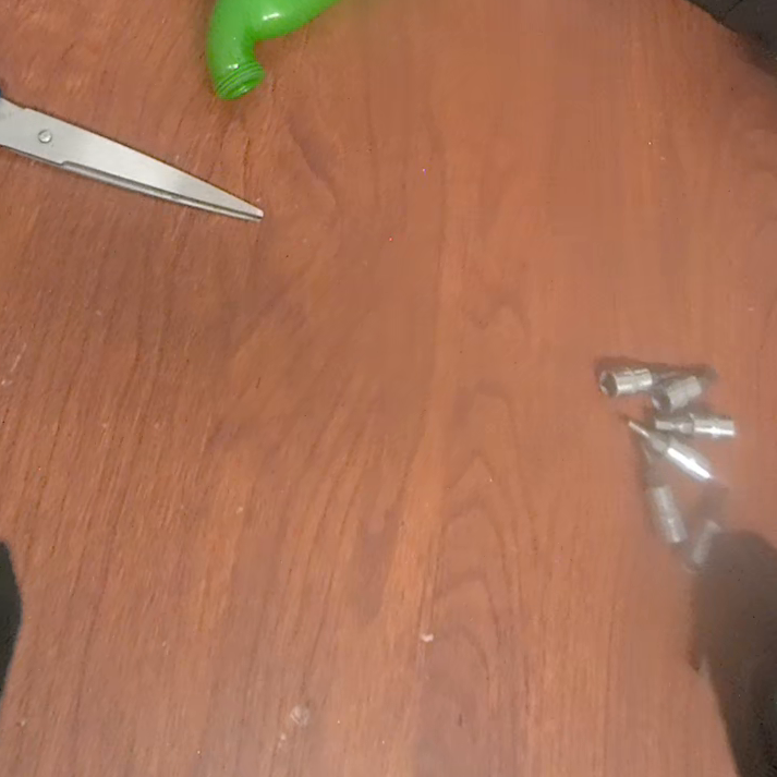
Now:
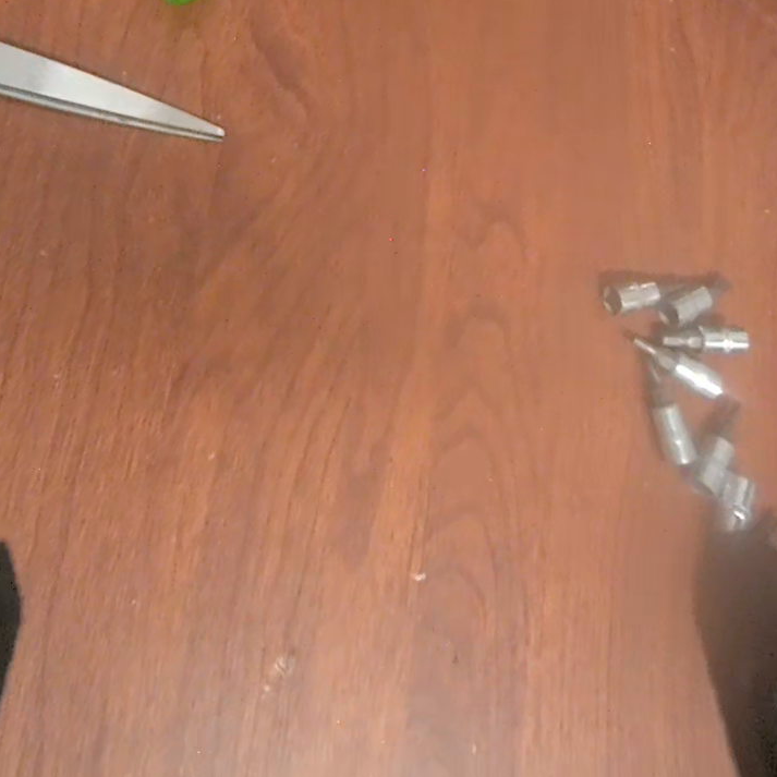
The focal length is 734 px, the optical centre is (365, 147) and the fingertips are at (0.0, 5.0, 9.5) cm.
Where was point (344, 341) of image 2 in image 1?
[363, 409]
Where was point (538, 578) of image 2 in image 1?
[539, 646]
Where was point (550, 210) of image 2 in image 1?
[552, 298]
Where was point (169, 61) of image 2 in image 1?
[217, 148]
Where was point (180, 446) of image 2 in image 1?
[211, 498]
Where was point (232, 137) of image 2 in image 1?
[269, 218]
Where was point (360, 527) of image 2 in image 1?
[373, 586]
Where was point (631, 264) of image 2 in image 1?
[626, 351]
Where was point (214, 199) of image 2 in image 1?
[251, 273]
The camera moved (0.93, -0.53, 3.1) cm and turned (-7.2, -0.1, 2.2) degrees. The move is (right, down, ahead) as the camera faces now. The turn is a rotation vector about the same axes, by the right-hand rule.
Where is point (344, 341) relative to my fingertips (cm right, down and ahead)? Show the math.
Match in image 1: (363, 409)
Lens distortion: small, but non-square pixels can throw off triangulation
Depth ~ 23.6 cm
Right of the camera ~ -0.7 cm
Down from the camera ~ 5.8 cm
From the fingertips = (right, down, depth) - fingertips = (-0.7, 5.8, 23.6) - (0.0, 5.0, 9.5) = (-0.7, 0.8, 14.1) cm
Would the fingertips close on that exact spot? no
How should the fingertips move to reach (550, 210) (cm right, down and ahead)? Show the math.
Match in image 1: (552, 298)
Lens distortion: small, but non-square pixels can throw off triangulation
Depth ~ 27.1 cm
Right of the camera = (x - centre x) * depth / focal length = (550 - 365) * 27.1 / 734 = 6.8 cm
Down from the camera = (y - centre y) * depth / focal length = (210 - 147) * 27.1 / 734 = 2.3 cm
From the fingertips = (right, down, depth) - fingertips = (6.8, 2.3, 27.1) - (0.0, 5.0, 9.5) = (6.8, -2.7, 17.6) cm
Would the fingertips close on that exact spot? no
